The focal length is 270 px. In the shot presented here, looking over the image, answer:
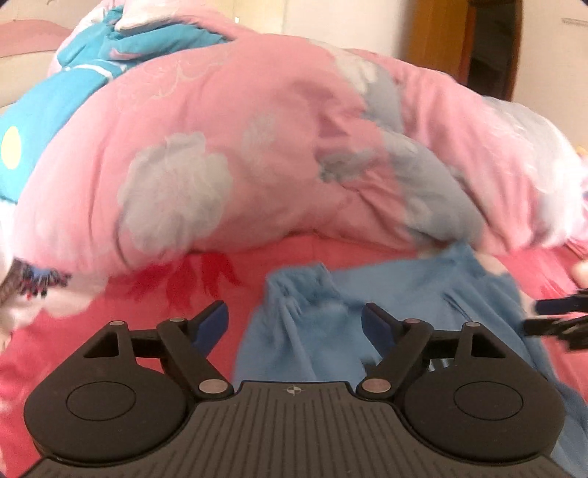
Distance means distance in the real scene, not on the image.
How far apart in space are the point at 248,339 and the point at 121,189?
0.163 metres

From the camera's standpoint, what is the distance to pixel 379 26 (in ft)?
5.405

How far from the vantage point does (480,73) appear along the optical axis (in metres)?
1.742

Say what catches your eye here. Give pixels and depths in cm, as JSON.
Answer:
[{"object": "pink floral duvet", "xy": [221, 147], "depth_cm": 20.8}, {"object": "red bedsheet", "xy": [110, 312], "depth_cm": 22.0}, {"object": "light blue T-shirt", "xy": [422, 294], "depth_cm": 29.3}]

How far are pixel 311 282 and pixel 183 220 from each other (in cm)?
13.1

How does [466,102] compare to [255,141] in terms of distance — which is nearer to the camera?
[255,141]

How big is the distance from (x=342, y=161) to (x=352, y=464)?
0.982 ft

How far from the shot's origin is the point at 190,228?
22.2 cm

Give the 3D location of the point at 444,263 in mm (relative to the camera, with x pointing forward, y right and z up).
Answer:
(334, 204, -28)

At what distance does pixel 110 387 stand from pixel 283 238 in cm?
29.3

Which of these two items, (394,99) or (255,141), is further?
(394,99)

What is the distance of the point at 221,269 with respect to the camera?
0.964 ft

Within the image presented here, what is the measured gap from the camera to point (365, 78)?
30.9 cm

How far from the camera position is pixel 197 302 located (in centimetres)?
25.6

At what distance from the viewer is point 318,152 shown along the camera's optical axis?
27.5 cm

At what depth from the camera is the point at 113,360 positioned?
0.206 ft

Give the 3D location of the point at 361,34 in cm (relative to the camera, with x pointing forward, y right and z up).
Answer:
(169.2, 53.3, 166.9)
